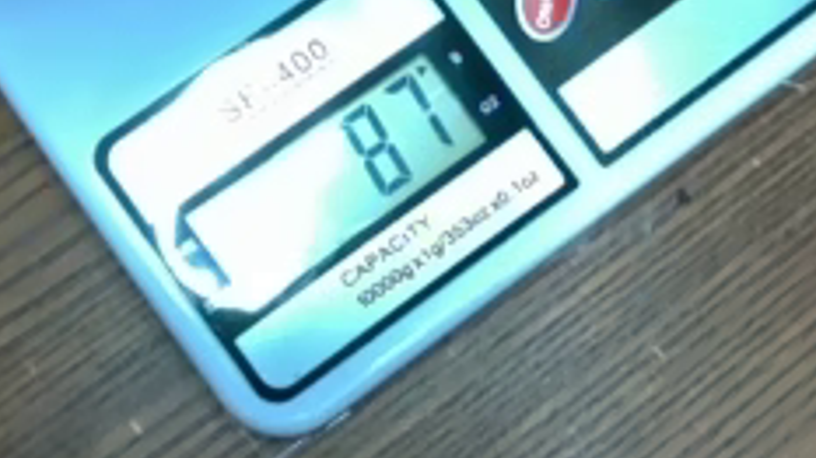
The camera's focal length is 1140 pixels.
Guess the length of the display at column 358, row 162. 5.2 centimetres
gripper aperture needed for the display at column 358, row 162? 2.0 centimetres
Looking at this photo, what's the depth of the display at column 358, row 162? 20.2 centimetres
